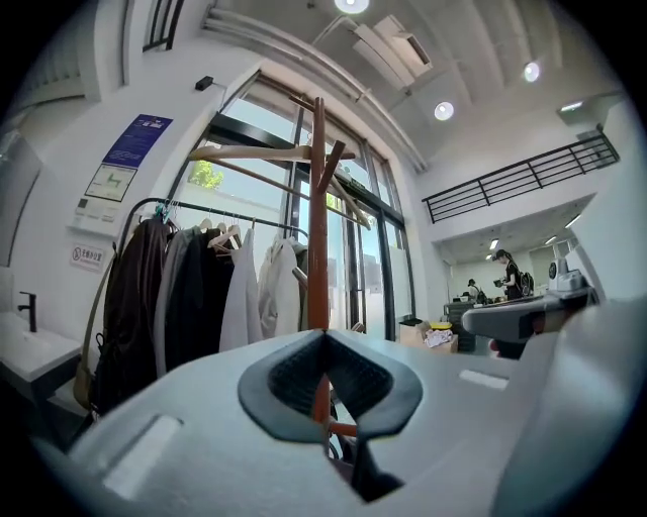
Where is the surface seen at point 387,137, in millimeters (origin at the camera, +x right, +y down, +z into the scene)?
(1570, -2914, 2961)

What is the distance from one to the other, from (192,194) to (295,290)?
1063mm

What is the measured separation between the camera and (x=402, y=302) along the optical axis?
223.7 cm

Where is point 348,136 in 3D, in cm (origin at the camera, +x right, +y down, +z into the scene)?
(53.0, -252.3, 265.7)

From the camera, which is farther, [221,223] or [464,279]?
[464,279]

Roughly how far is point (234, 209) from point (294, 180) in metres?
0.658

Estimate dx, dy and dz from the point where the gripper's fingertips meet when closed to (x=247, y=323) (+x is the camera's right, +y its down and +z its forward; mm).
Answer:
(-265, 172, 357)

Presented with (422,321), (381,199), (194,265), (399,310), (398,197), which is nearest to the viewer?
(194,265)

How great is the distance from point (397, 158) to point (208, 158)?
4271 mm

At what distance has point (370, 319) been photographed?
1.734 m

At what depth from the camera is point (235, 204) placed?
108.1 centimetres

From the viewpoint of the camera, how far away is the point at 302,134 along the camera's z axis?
163.3cm

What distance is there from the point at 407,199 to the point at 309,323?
3470mm

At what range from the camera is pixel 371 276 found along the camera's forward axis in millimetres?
1905

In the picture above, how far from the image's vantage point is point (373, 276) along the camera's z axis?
1932 mm

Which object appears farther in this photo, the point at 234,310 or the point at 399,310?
the point at 399,310

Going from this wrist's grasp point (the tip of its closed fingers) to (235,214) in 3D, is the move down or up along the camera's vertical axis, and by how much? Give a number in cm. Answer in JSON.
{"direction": "up", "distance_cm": 27.8}

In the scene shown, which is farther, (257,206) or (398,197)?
(398,197)

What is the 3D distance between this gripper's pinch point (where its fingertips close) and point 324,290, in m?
0.108

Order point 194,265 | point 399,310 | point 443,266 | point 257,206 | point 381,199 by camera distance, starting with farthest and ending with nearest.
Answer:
point 443,266 > point 381,199 > point 399,310 > point 257,206 > point 194,265

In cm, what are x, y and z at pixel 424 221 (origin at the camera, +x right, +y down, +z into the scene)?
(233.3, -83.9, 309.1)

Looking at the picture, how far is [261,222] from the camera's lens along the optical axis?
2.598 feet

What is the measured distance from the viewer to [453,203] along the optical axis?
9.659 feet

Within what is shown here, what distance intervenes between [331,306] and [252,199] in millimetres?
1226

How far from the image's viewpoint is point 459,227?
2764 millimetres

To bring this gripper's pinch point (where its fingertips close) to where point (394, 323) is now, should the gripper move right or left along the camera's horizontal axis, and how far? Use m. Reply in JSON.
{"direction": "right", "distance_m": 0.992}

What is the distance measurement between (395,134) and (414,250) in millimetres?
2780
